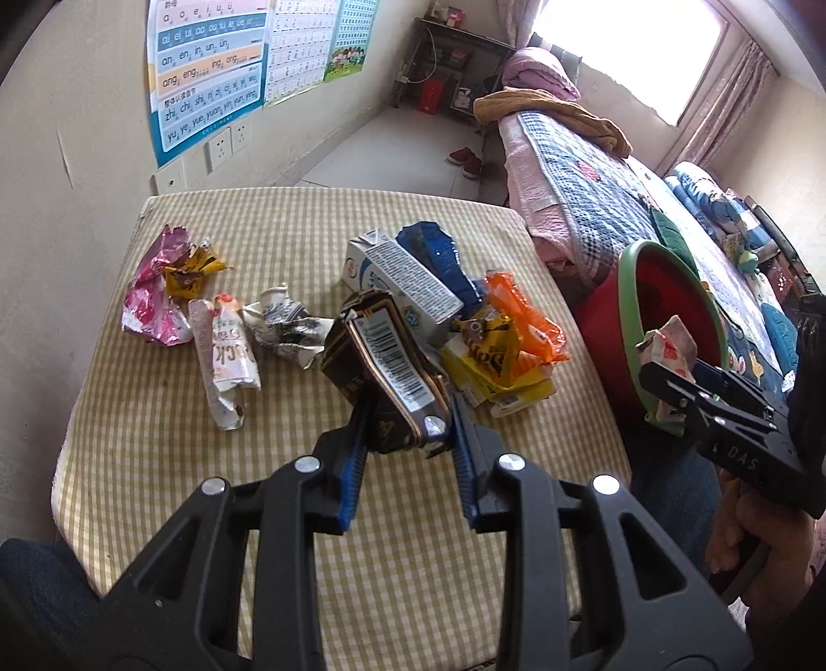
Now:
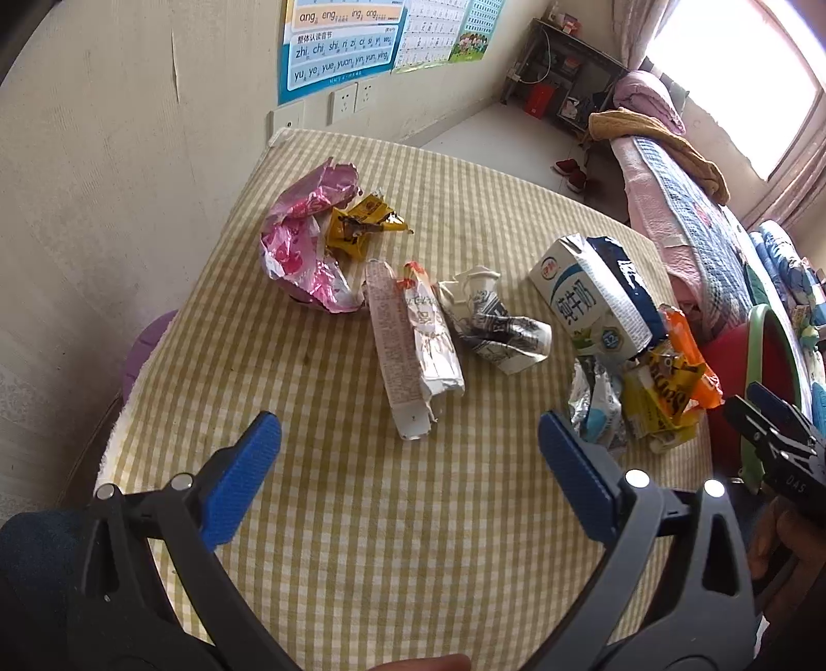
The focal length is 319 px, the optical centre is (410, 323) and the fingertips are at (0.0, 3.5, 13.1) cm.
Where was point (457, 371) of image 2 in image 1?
[248, 372]
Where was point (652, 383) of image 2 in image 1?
[466, 350]
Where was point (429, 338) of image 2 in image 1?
[224, 351]
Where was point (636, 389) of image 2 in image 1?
[454, 359]
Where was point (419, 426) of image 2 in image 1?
[230, 418]
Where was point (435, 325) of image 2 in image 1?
[230, 340]
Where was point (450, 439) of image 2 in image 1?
[268, 428]
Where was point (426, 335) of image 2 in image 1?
[222, 349]
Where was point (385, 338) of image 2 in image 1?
[205, 357]
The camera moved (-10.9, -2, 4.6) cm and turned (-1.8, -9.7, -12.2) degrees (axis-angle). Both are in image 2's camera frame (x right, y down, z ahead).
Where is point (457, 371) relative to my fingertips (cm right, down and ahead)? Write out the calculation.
Match in image 1: (248, 372)
Lens distortion: too large to triangulate
Depth by eye ~ 16.7 cm
Right of the camera = (x - centre x) * depth / focal length = (457 - 410) * 16.7 / 319 = 2.5 cm
Down from the camera = (y - centre y) * depth / focal length = (371 - 323) * 16.7 / 319 = 2.5 cm
Offset = (right, down, depth) - fingertips = (2.5, 2.5, 16.7) - (0.0, 3.5, 13.1) = (2.5, -1.0, 3.6) cm
Between the fingers? no
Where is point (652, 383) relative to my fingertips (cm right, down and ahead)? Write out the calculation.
Match in image 1: (466, 350)
Lens distortion: too large to triangulate
Depth by eye ~ 19.3 cm
Right of the camera ~ 18.9 cm
Down from the camera ~ 4.7 cm
Offset = (right, down, depth) - fingertips = (18.9, 4.7, 19.3) - (0.0, 3.5, 13.1) = (18.9, 1.2, 6.2) cm
Between the fingers? no
